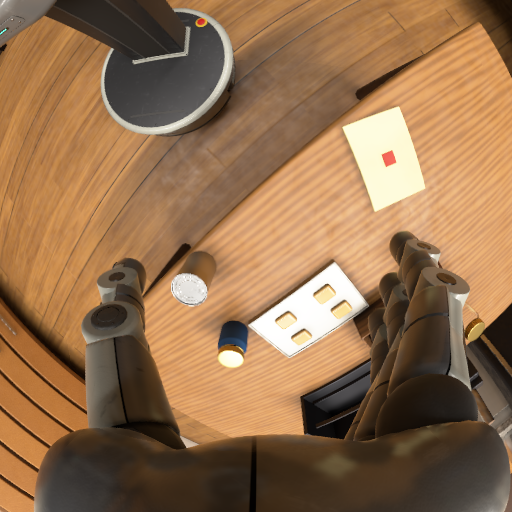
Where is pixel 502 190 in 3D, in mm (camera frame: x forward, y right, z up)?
(368, 583, 155)

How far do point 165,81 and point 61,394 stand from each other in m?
2.378

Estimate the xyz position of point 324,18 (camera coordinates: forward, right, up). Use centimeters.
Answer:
(81.1, 34.3, 119.1)

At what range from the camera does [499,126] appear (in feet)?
1.013

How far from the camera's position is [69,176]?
117.5cm

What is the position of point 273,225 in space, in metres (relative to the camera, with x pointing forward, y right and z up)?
(0.432, 0.031, 0.053)

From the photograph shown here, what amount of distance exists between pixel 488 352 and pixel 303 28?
2.151m

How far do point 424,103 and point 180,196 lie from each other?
1.147 m

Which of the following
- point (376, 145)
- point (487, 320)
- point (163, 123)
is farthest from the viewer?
point (163, 123)

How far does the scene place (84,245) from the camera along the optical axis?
136.2 centimetres

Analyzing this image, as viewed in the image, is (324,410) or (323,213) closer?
(323,213)

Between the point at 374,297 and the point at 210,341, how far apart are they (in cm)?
38.0

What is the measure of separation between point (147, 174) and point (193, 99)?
529 millimetres

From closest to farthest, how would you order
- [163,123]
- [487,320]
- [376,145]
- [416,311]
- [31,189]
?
[416,311] < [376,145] < [487,320] < [163,123] < [31,189]

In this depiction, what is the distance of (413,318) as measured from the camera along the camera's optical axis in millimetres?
67

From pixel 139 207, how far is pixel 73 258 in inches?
27.46

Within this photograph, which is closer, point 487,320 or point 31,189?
point 487,320

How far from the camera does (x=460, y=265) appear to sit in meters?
0.450

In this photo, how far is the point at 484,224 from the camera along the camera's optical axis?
406 millimetres

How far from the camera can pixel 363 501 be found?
0.016 meters

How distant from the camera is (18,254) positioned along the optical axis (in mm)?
1415

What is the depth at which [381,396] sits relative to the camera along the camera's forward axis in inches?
2.77
